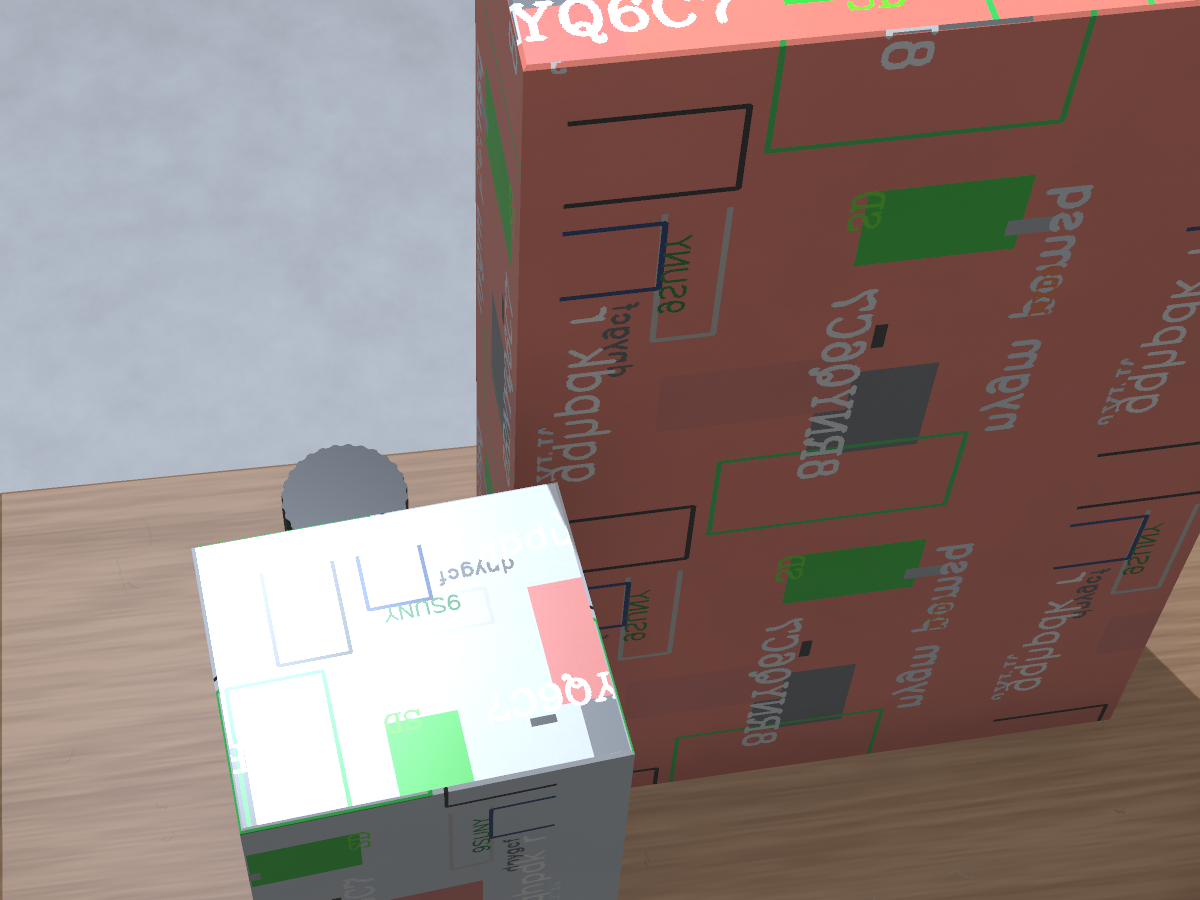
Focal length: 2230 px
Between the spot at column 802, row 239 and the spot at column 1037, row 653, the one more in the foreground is the spot at column 802, row 239.
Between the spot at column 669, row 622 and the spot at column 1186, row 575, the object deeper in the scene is the spot at column 1186, row 575.
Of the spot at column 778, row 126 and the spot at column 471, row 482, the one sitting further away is the spot at column 471, row 482.
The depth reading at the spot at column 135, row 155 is 192.7 cm.
